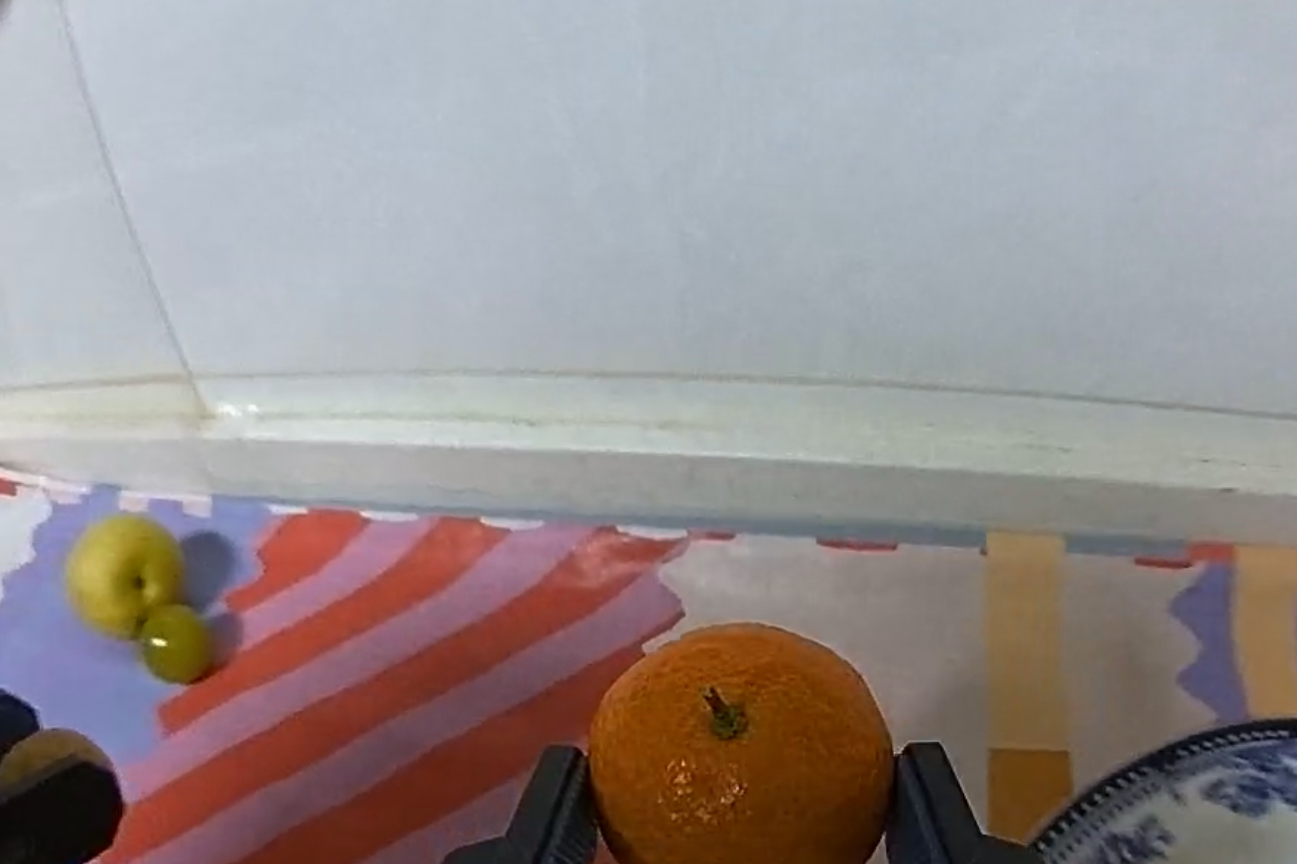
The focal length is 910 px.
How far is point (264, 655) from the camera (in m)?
0.29
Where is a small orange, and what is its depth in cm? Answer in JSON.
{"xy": [739, 755], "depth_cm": 9.9}
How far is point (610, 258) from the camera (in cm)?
26.3
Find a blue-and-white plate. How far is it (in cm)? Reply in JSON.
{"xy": [1271, 822], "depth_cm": 21.1}
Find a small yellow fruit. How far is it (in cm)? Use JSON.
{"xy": [125, 568], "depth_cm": 27.6}
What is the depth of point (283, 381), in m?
0.32
